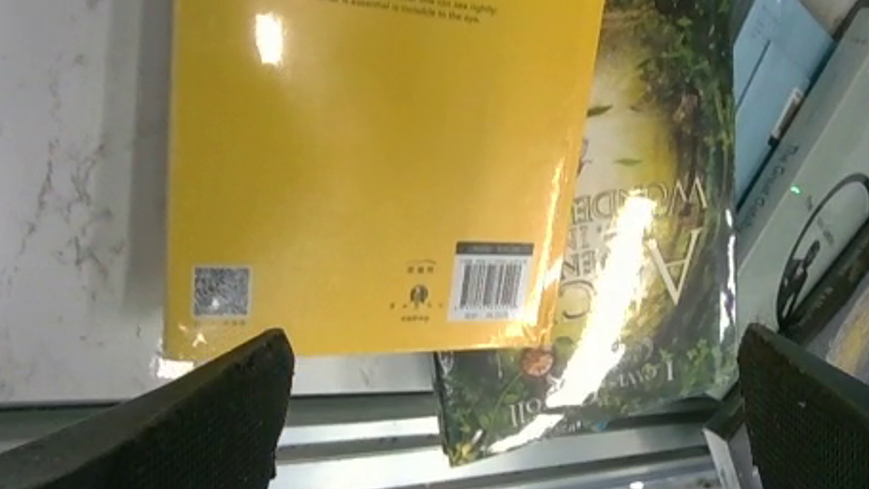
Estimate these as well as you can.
Operator: Which vertical edge of the picture, left or right, is furthest from the teal book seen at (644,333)? Return JSON.
Robot: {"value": "left"}
Operator: Splitting the photo down the middle, which half would be wrong to throw away if the teal book is needed, right or left? Return JSON.
Robot: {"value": "right"}
